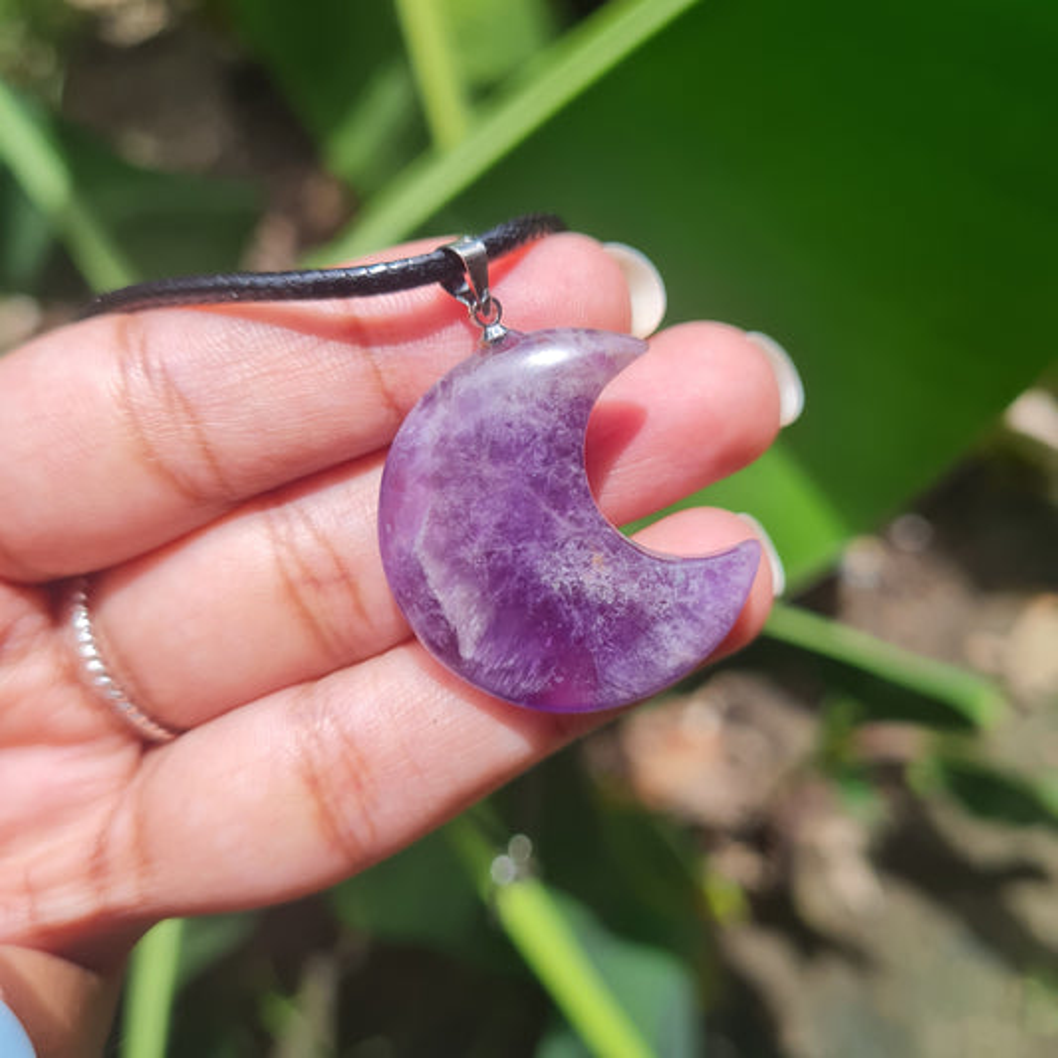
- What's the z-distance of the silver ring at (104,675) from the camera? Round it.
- 0.12 m.
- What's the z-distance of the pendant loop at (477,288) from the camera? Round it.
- 0.11 m.
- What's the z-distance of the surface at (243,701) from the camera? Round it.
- 0.13 m.
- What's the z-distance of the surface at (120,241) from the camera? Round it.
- 0.16 m.
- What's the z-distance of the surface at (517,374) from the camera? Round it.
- 0.11 m.
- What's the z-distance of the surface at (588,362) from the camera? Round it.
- 0.11 m.
